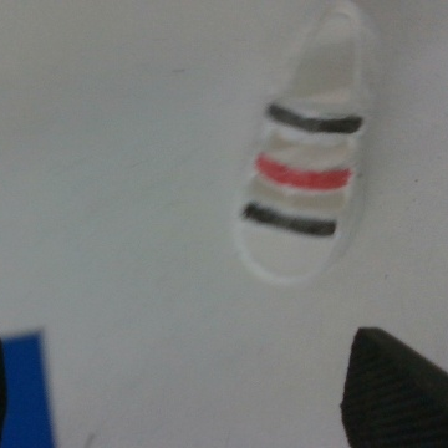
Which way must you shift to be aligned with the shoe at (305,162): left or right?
Looks like right.
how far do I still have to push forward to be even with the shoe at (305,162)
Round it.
The shoe at (305,162): 0.14m.
